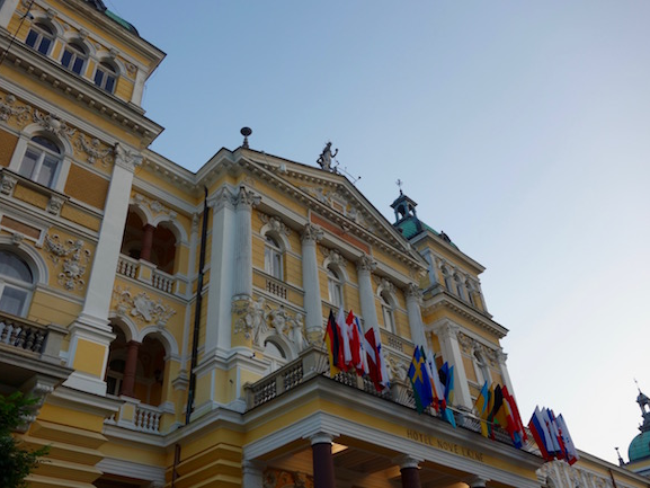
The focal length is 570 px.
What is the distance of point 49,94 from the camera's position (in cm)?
1748

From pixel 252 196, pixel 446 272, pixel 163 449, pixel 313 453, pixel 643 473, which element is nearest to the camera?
pixel 313 453

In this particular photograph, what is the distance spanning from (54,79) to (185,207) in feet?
21.4

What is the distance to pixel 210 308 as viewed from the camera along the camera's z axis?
18.4 m

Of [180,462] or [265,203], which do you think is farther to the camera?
[265,203]

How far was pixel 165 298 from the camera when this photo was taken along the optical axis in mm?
19103

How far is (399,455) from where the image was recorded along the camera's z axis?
15948mm

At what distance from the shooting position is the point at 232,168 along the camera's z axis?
2163cm

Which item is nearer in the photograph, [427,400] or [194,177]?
[427,400]

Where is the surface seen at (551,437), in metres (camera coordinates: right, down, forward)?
(8.35, 7.15, 21.34)

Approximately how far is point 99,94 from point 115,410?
10294 millimetres

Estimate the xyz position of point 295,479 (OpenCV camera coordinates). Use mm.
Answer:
(-847, 6800, 16482)

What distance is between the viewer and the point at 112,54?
66.5ft

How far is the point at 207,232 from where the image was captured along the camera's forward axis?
21.1m

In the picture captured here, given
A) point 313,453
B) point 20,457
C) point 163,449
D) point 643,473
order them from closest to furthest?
point 20,457
point 313,453
point 163,449
point 643,473

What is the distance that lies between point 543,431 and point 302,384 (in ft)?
37.2

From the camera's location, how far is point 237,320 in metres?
17.9

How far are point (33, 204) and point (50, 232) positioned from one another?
0.91 metres

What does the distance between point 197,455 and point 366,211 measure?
15.2m

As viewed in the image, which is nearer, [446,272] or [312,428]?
[312,428]

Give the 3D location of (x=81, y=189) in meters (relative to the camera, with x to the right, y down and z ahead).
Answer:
(-7.29, -1.62, 16.92)

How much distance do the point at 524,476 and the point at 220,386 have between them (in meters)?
11.7

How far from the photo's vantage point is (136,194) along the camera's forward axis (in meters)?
20.6
